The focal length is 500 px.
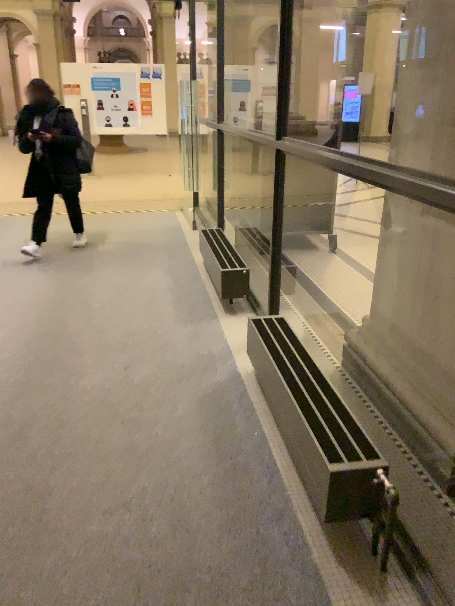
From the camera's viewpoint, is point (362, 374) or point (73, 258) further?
point (73, 258)

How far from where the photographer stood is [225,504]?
5.92ft

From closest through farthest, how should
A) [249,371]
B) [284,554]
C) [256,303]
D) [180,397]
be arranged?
[284,554] → [180,397] → [249,371] → [256,303]

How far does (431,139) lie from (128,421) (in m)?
1.74

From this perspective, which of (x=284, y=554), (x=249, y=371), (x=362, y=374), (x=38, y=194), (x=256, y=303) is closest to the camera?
(x=284, y=554)

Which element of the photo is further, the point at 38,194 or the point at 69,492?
the point at 38,194

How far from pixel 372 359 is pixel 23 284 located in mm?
2746

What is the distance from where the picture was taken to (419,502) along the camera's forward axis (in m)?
1.81

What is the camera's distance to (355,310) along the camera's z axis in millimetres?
3383

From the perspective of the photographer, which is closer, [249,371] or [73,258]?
[249,371]

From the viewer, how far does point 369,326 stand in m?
2.58

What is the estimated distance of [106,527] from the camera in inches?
67.0

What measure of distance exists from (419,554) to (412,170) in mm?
1228

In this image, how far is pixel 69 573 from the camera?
1.54 metres

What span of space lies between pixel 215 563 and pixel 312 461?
448 millimetres

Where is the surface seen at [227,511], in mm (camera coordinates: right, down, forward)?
(3, 757, 1773)

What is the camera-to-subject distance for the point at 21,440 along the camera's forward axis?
2127 mm

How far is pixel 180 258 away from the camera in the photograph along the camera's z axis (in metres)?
4.59

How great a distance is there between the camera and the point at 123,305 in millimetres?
3535

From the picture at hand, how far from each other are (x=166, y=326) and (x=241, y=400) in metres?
0.97

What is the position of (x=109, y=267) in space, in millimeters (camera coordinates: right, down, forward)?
(-1006, -247, 4316)

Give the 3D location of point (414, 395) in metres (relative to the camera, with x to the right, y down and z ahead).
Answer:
(0.76, 0.40, 2.03)

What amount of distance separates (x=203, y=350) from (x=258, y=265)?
3.04 feet
